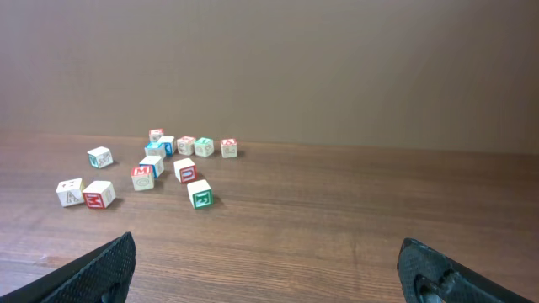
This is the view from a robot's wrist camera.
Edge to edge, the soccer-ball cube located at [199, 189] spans 0.032 meters.
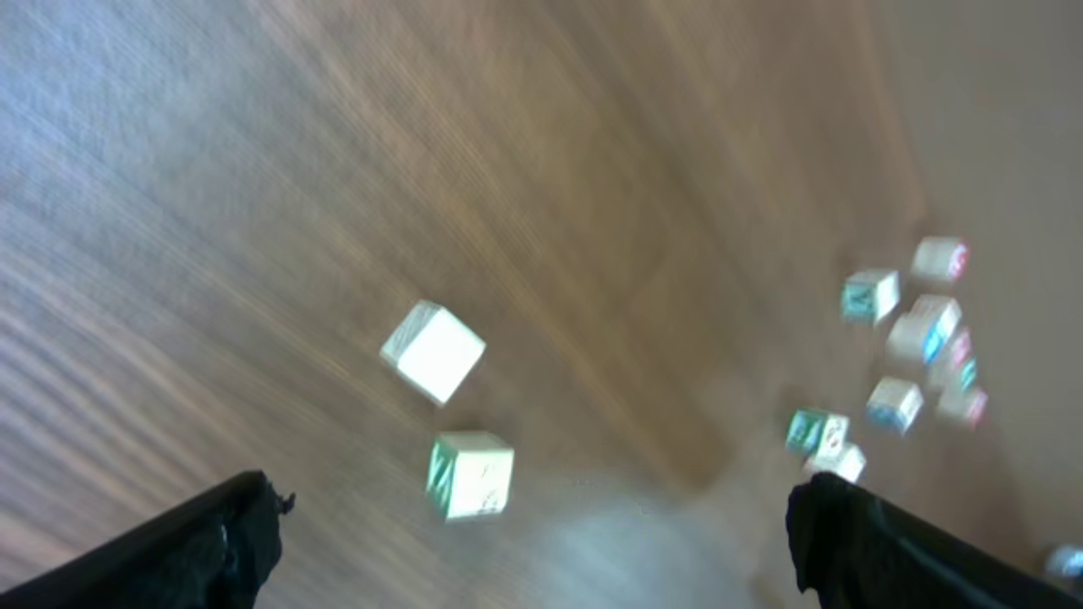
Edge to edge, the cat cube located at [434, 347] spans 0.037 meters.
